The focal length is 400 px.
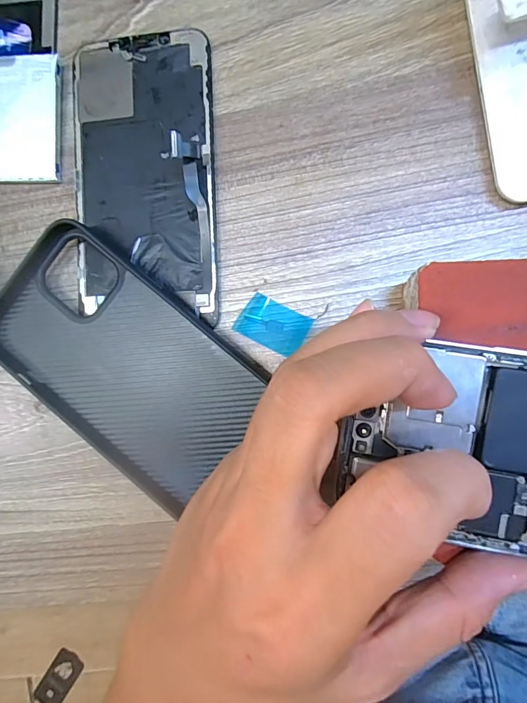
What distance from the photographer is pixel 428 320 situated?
5.53 inches

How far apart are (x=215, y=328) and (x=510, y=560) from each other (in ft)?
0.498

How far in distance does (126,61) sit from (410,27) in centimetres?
14.4

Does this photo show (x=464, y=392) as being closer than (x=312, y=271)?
Yes

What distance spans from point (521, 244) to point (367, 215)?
71 mm

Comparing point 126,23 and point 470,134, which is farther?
point 126,23

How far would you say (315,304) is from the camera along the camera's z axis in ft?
0.655

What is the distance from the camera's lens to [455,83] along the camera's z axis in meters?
0.191

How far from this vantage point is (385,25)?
0.643 ft

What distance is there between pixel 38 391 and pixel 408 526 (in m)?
0.183

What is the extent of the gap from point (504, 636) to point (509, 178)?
0.385 metres

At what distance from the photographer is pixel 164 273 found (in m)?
0.207

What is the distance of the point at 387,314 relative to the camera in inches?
5.32

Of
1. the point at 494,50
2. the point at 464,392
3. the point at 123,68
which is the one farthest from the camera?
the point at 123,68

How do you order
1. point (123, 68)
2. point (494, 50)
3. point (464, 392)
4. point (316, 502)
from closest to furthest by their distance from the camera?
1. point (316, 502)
2. point (464, 392)
3. point (494, 50)
4. point (123, 68)

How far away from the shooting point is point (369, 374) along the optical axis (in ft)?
0.353

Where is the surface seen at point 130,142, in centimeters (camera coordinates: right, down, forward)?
(-6.9, -10.8, 21.0)

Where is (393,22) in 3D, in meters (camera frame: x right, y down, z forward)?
(0.063, -0.159, 0.196)

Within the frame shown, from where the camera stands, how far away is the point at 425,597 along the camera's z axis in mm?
138

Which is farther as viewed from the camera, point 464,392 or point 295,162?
point 295,162

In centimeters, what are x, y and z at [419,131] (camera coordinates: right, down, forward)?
(7.5, -10.5, 19.4)

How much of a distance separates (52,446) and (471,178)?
9.81 inches

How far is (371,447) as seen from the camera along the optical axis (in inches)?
5.89
